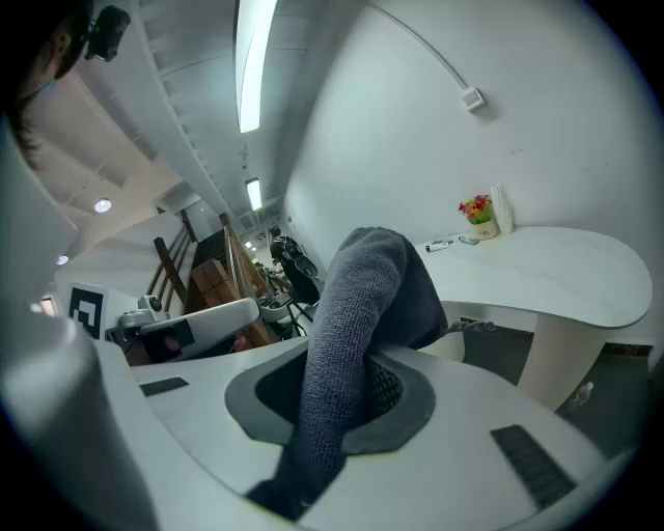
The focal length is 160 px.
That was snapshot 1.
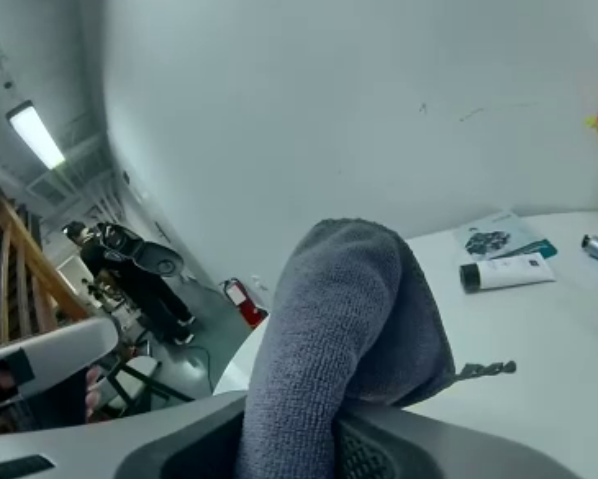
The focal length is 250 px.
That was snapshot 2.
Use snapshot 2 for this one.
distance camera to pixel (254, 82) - 0.6 m
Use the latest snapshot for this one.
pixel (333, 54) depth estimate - 0.4 m
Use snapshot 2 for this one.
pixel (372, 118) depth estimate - 0.5 m
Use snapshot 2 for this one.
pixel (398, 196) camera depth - 0.5 m
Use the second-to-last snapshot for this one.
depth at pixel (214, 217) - 3.6 m
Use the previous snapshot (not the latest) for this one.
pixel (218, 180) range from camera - 1.9 m
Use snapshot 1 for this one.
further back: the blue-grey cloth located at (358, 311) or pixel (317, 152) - Pixel (317, 152)
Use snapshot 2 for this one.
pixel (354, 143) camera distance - 0.5 m
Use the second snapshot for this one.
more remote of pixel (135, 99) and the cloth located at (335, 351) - Pixel (135, 99)
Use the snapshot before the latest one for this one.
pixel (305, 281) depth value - 3.0 m
